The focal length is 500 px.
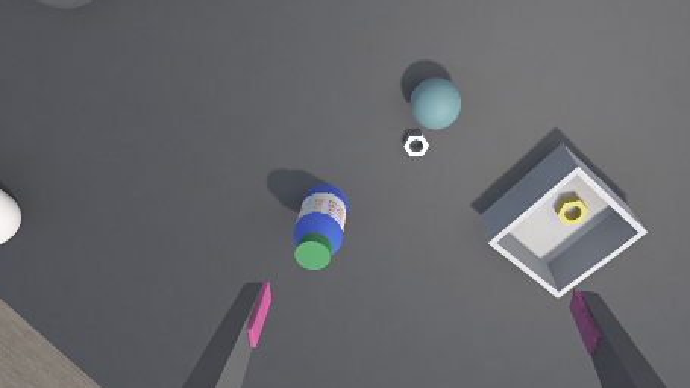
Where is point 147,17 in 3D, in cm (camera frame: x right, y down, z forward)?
(-15.8, -14.3, 44.0)

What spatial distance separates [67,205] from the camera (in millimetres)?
539

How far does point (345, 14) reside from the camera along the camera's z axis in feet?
1.38

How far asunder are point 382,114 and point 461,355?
0.32 metres

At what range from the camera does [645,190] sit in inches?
18.33

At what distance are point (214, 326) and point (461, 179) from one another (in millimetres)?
338

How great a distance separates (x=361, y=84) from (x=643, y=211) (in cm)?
30.7

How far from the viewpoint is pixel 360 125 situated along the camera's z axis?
1.525 ft

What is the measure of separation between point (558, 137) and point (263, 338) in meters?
0.40

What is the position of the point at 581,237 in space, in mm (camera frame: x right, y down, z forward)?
(244, 44, 494)

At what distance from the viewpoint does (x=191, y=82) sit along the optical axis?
463 millimetres

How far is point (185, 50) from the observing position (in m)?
0.45

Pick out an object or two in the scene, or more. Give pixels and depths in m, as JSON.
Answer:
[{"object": "nut", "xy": [416, 150], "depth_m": 0.465}, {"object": "bottle", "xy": [319, 226], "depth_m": 0.440}, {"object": "ball", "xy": [435, 103], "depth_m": 0.405}, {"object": "tray", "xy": [545, 231], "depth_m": 0.496}]

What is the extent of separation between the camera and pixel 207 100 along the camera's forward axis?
0.47 metres

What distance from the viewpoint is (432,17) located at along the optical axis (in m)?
0.41
